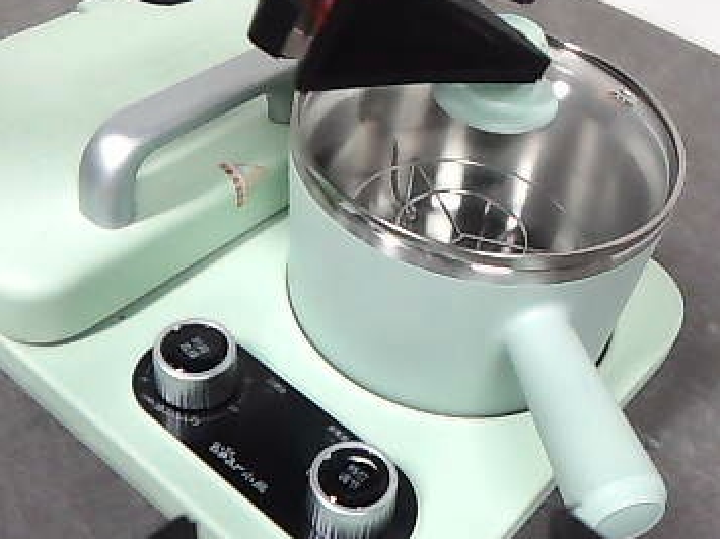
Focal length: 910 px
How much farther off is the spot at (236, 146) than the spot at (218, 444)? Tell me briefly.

Around 3 inches deeper.

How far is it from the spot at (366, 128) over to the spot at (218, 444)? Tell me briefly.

It's about 6 inches.

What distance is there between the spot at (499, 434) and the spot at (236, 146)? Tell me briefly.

Somewhere around 7 inches.

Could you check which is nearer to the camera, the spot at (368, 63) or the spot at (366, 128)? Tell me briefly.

That would be the spot at (368, 63).

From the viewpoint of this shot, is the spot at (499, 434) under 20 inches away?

Yes.

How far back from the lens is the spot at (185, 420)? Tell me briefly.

Approximately 14 inches.

